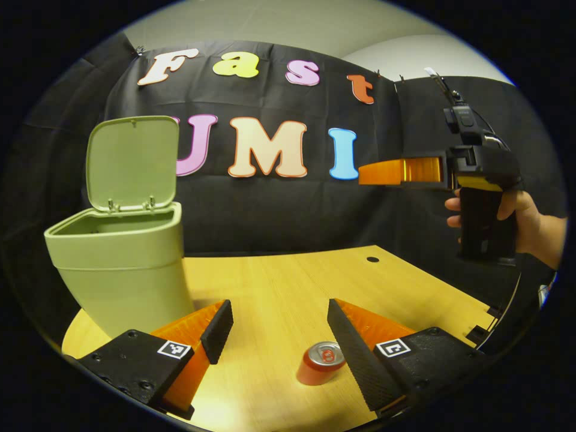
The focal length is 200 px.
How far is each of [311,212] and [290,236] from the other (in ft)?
0.509

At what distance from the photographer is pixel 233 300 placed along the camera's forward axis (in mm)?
402

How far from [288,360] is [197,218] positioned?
0.638 meters

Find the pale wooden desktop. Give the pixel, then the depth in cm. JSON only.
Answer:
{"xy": [282, 282], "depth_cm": 50.7}

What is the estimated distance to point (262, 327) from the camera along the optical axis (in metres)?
0.320

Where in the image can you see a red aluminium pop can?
[320,362]

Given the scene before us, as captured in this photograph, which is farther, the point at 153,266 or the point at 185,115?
the point at 185,115

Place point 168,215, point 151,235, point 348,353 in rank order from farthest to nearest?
point 168,215 → point 151,235 → point 348,353

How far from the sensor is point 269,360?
233mm

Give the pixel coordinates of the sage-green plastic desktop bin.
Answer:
(119, 263)

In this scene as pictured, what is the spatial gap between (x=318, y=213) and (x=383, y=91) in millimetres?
886

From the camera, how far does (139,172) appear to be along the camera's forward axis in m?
0.253

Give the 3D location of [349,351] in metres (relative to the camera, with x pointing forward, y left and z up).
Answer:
(0.079, -0.037, -0.090)

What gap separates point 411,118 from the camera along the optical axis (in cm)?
71.7

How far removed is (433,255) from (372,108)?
3.209ft

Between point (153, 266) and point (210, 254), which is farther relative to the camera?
point (210, 254)

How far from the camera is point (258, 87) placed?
65.2 cm

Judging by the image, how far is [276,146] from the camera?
72.7 cm

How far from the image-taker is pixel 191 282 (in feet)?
1.460

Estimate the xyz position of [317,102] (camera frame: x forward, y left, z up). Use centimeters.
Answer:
(73.8, -14.2, 60.4)
